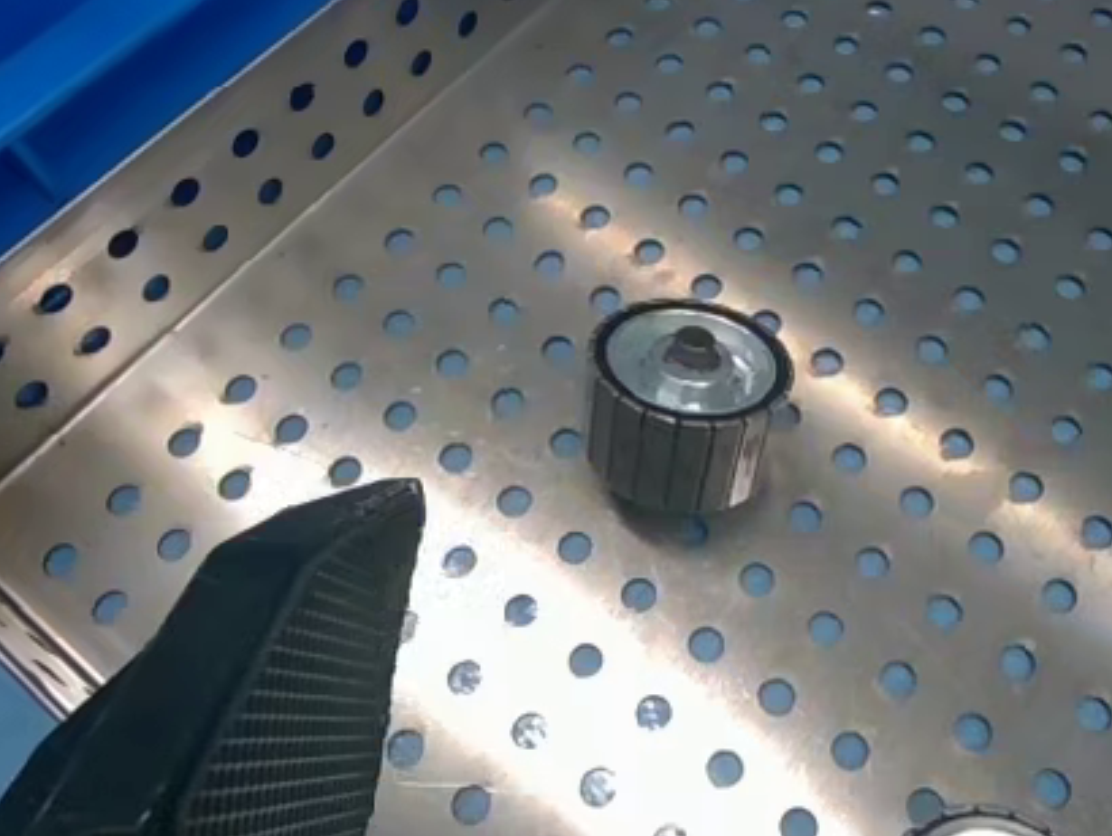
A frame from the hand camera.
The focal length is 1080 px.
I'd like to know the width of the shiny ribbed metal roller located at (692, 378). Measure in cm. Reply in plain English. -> To grasp the shiny ribbed metal roller located at (692, 378), the gripper must open about 3 cm.
